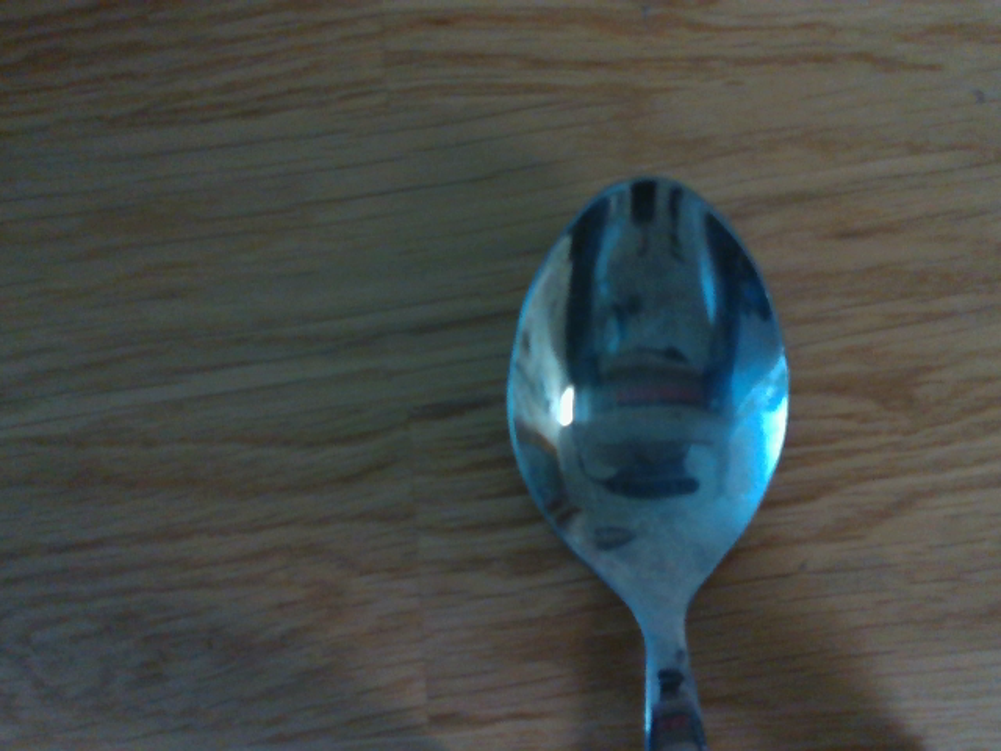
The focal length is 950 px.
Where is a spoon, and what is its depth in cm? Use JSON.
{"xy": [648, 382], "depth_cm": 12.6}
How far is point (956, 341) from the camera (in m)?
0.150
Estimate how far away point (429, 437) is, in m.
0.147
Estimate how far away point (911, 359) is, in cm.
14.9
